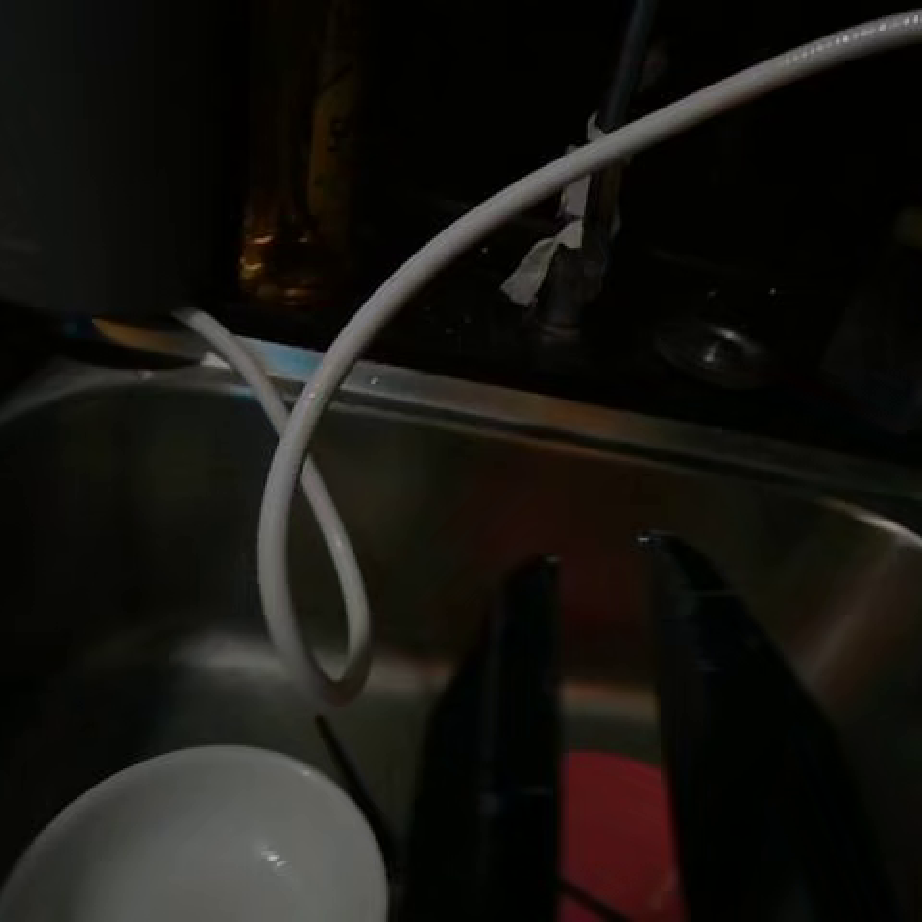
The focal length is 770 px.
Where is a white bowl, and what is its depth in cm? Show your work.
Pixel: (214, 846)
Opposite edges: (39, 833), (371, 833)
Span in the image = 371 - 39 = 332 px
Actual span ~ 14.0 cm
Distance from the camera = focal length * actual span / span in the image = 770 * 14.0 / 332 = 32.5 cm
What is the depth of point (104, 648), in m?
0.41
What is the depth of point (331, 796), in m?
0.38
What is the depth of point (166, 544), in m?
0.40
